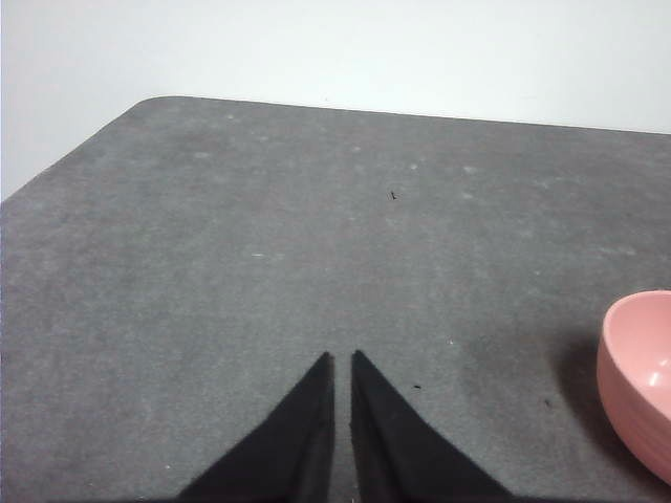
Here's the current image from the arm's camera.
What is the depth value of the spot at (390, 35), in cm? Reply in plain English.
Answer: In this image, the depth of the spot at (390, 35) is roughly 66.3 cm.
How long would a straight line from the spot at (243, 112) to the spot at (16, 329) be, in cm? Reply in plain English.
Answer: Measured in 3D, the distance from the spot at (243, 112) to the spot at (16, 329) is 46.2 cm.
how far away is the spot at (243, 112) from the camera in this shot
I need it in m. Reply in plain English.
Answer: The spot at (243, 112) has a depth from the camera of 0.679 m.
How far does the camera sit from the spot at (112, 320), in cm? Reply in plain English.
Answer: In this image, the depth of the spot at (112, 320) is roughly 30.4 cm.
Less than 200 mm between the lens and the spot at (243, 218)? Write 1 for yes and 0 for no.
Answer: 0
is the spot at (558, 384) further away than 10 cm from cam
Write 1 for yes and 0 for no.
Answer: 1
